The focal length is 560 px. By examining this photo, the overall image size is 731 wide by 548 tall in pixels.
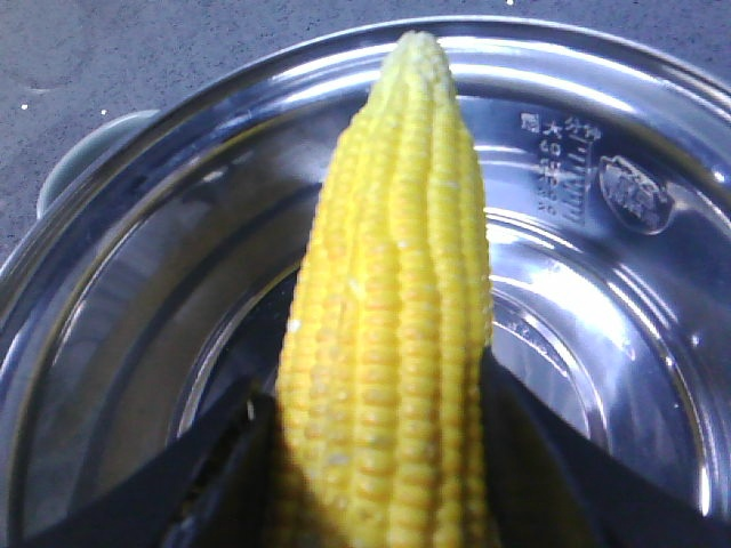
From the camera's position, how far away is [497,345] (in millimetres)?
227

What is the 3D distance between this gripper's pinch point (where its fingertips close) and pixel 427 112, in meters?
0.067

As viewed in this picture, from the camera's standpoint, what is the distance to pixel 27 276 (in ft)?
0.577

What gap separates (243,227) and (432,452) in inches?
6.02

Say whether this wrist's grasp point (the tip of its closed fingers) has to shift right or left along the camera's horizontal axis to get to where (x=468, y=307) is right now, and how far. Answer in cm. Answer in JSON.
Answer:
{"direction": "right", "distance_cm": 1.8}

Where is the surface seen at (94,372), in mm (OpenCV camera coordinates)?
(-88, 37, 187)

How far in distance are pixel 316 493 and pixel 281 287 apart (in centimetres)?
15.8

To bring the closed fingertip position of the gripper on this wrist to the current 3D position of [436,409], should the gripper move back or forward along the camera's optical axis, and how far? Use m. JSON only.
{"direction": "back", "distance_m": 0.021}

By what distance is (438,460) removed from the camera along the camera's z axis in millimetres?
93

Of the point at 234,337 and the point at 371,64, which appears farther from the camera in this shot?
the point at 234,337

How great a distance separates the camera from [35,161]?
16.86 inches

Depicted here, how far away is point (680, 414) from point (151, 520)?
0.174 m

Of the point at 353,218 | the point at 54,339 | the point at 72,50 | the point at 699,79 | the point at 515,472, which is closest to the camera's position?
the point at 515,472

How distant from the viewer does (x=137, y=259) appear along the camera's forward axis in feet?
0.653

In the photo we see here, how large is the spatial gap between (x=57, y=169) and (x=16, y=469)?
11.3cm

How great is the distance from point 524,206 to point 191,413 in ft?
0.504

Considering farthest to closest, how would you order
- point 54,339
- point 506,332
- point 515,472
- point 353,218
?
point 506,332 → point 54,339 → point 353,218 → point 515,472

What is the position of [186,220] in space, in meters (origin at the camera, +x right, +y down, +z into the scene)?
(-0.065, -0.015, 0.209)

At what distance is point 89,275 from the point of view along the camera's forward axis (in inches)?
7.31

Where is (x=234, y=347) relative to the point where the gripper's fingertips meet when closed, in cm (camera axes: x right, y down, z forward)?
(-5.7, 0.5, 12.2)

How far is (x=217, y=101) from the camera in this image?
199 millimetres

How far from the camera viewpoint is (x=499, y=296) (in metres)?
0.230

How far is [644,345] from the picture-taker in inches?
7.62

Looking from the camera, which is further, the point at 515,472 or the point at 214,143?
the point at 214,143

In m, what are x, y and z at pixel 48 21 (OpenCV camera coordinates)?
(-0.298, -0.228, 0.540)

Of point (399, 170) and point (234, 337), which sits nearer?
point (399, 170)

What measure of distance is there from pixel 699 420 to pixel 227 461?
0.159 metres
